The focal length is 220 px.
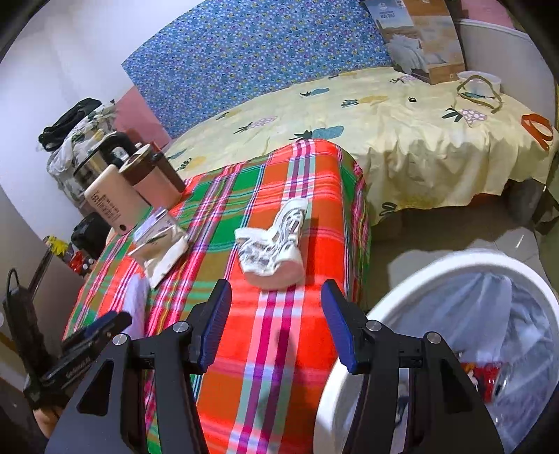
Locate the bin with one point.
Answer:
(478, 314)

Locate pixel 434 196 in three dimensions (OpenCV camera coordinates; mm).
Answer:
(404, -90, 425)

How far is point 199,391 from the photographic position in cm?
14.7

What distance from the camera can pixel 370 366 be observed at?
0.057 m

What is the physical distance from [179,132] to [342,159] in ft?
4.781

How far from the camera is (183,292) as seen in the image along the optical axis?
23.7cm

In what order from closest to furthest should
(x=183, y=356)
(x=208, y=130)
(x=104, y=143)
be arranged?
(x=183, y=356) < (x=104, y=143) < (x=208, y=130)

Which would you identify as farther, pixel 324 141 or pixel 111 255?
pixel 111 255

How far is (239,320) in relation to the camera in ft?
0.608

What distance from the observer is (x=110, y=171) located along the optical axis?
1.248ft

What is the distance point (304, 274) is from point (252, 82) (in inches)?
53.17

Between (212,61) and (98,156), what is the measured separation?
1093mm

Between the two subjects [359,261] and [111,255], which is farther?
[111,255]

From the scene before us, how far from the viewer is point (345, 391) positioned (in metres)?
0.115

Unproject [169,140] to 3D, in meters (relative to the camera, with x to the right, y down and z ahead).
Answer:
(-0.787, -0.696, 1.397)

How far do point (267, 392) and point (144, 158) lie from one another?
0.413 m

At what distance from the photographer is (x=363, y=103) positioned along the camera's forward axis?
0.611m

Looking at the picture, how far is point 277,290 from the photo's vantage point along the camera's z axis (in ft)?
0.628
